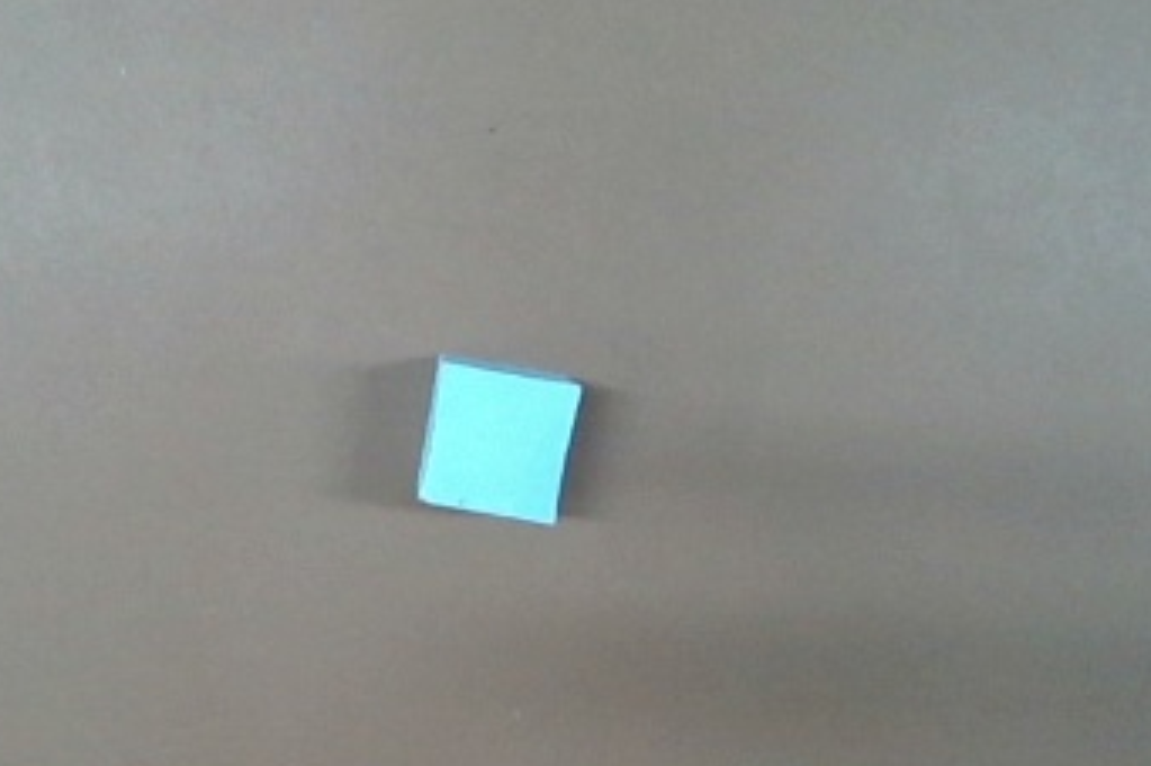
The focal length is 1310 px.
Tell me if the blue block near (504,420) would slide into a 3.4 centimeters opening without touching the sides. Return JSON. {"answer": false}
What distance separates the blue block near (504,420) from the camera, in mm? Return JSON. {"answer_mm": 545}
